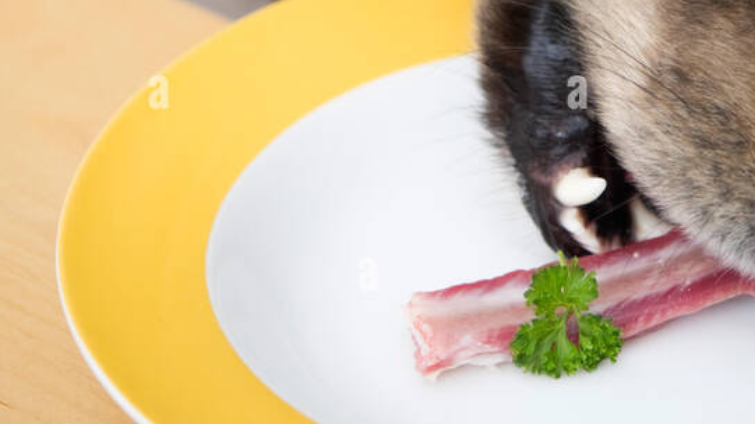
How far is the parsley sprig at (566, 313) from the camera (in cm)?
63.0
